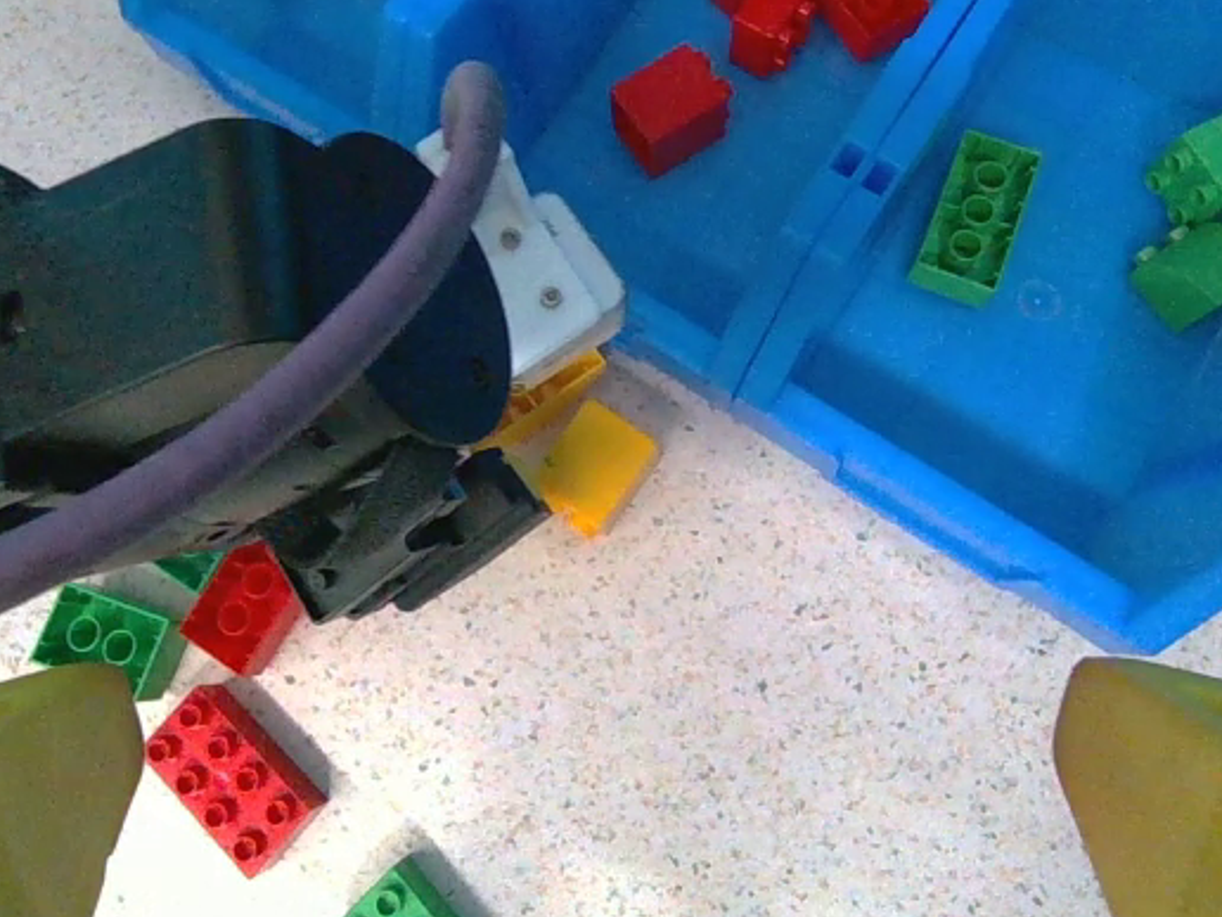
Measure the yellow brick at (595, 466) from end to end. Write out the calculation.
Actual size ≈ 4.1 cm
Endpoints: (563, 514), (626, 423)
Size in pixels = √((626 - 563)² + (514 - 423)²) = 111 px
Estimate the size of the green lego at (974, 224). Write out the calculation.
Actual size ≈ 6.7 cm
Endpoints: (947, 295), (1007, 143)
Size in pixels = √((1007 - 947)² + (295 - 143)²) = 163 px
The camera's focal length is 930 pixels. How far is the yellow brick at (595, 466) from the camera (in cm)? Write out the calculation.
Distance from the camera = focal length × actual size / size in pixels = 930 × 4.1 / 111 = 34.4 cm
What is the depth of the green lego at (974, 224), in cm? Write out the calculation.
Distance from the camera = focal length × actual size / size in pixels = 930 × 6.7 / 163 = 38.2 cm
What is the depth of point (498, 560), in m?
0.366
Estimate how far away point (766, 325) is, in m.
0.294
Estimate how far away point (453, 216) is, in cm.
12.6
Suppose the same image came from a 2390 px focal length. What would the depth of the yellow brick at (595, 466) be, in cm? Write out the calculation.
Distance from the camera = focal length × actual size / size in pixels = 2390 × 4.1 / 111 = 88.3 cm
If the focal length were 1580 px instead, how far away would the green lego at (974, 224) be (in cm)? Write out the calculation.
Distance from the camera = focal length × actual size / size in pixels = 1580 × 6.7 / 163 = 64.9 cm
